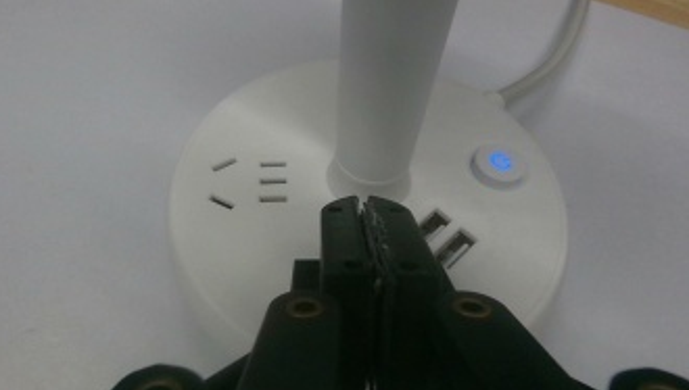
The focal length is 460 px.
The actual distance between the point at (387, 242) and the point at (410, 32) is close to 3.6 centimetres.
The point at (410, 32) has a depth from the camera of 7.2 centimetres.
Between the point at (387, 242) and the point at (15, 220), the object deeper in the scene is the point at (15, 220).
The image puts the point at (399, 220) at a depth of 9.3 centimetres.
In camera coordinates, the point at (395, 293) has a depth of 7.3 centimetres.
